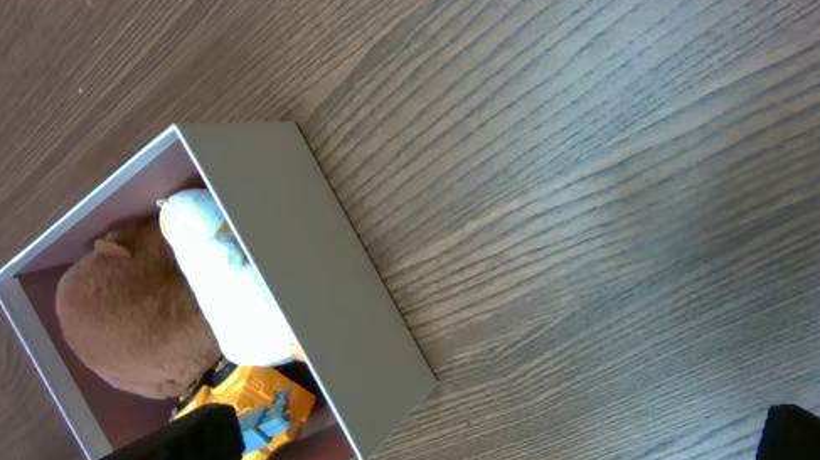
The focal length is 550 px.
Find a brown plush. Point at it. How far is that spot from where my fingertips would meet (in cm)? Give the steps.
Where the fingertips would meet: at (490, 436), depth ≈ 9.5 cm
Brown plush: at (135, 327), depth ≈ 31.9 cm
Forward = object depth - fingertip depth = 31.9 - 9.5 = 22.4 cm
Right of the fingertips ≈ -21.0 cm
Down from the fingertips ≈ 1.9 cm
Distance = √(forward² + right² + down²) = √(22.4² + (-21.0)² + 1.9²) = 30.8 cm
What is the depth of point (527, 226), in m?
0.31
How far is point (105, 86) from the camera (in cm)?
39.0
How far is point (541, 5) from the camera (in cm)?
28.5
